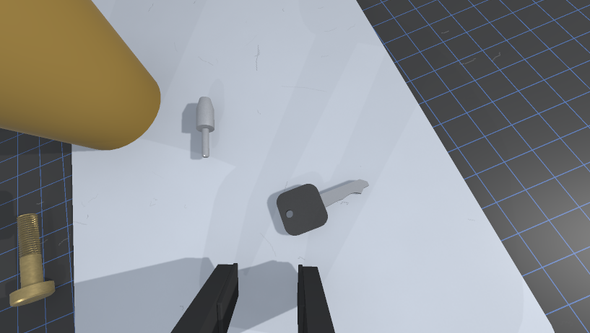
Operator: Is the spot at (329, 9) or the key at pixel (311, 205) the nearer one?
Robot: The key at pixel (311, 205).
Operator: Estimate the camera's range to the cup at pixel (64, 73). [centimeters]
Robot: 8.9 centimeters.
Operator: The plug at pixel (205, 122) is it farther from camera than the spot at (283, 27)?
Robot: No.
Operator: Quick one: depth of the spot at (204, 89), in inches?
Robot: 5.8 inches.
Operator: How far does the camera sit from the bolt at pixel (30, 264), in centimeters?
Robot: 11.6 centimeters.
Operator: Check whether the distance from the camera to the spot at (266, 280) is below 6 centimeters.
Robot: No.
